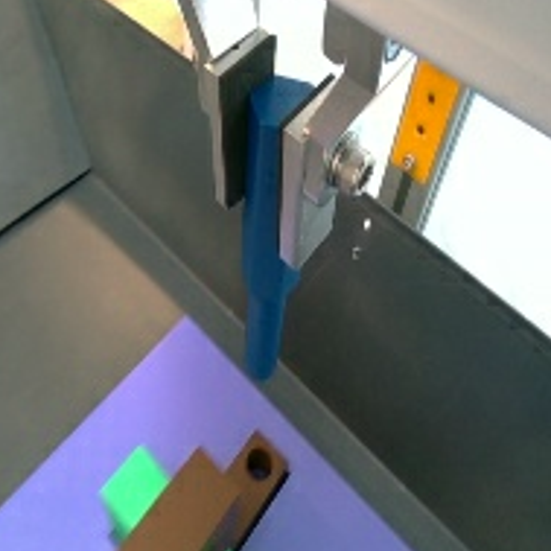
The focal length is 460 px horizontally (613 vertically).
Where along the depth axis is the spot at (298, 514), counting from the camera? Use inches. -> ~12.2 in
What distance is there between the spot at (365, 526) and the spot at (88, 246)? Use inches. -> ~13.6 in
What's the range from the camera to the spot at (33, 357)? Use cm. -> ~40.0 cm
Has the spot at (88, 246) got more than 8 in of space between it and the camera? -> Yes
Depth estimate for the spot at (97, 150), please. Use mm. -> ~516 mm
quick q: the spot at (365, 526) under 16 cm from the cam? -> No
